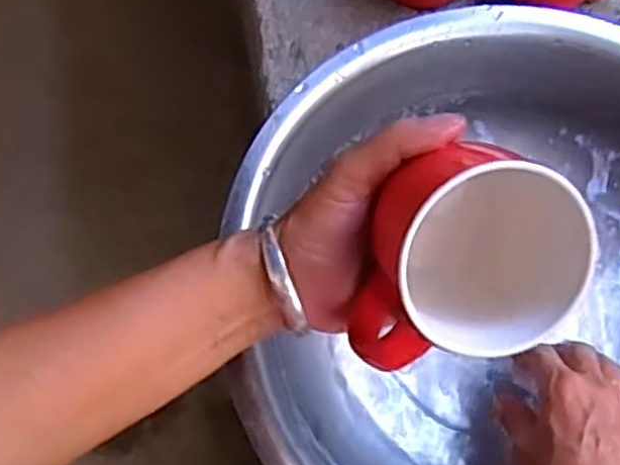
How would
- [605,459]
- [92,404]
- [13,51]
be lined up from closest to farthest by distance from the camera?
[92,404]
[605,459]
[13,51]

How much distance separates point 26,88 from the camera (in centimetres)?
174.0

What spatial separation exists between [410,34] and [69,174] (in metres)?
1.392

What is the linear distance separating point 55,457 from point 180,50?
1763 millimetres

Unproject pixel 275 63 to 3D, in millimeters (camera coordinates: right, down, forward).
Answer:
(-28, -136, 610)

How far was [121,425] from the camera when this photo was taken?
1.090 ft

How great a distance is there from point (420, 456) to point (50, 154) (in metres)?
1.435

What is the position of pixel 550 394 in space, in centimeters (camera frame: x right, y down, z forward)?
(13.5, 9.1, 42.3)

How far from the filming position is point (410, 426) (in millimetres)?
499

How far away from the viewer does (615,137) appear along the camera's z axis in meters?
0.525

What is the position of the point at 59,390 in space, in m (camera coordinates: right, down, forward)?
(-0.103, 0.065, 0.313)

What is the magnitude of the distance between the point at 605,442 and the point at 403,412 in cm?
13.8

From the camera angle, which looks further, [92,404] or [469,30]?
[469,30]

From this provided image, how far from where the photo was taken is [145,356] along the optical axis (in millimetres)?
332

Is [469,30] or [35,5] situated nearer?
[469,30]

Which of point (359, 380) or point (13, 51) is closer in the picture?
point (359, 380)

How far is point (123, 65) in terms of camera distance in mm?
1858

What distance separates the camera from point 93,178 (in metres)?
1.761

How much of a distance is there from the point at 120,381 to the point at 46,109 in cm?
154.2

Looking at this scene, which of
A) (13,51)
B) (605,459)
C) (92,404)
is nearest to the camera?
(92,404)

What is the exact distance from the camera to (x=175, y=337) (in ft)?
1.107

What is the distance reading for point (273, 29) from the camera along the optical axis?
62.0 centimetres

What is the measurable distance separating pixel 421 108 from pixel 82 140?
4.526ft
